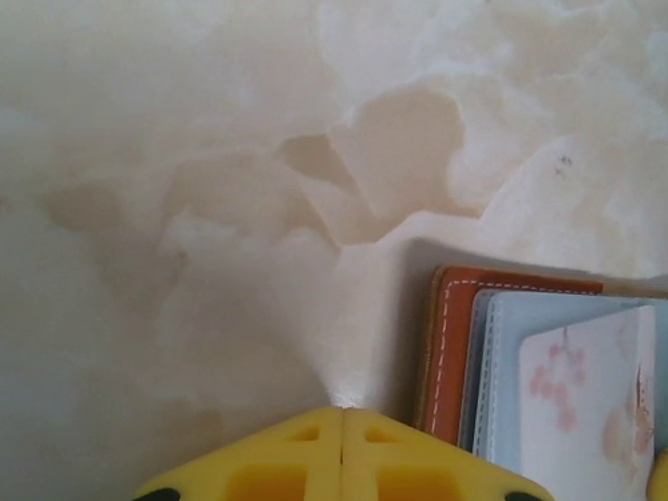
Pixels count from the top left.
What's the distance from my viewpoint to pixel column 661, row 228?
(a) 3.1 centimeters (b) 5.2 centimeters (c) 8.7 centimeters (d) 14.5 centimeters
d
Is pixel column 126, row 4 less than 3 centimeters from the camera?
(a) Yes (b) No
b
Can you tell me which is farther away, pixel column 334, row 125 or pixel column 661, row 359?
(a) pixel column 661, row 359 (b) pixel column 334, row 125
a
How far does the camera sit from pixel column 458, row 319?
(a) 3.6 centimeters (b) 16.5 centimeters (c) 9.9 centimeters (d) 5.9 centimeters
c
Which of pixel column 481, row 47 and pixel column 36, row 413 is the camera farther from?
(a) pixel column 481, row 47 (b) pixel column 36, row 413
a
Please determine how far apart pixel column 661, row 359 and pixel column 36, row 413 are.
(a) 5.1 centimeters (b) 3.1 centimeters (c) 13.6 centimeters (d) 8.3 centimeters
c
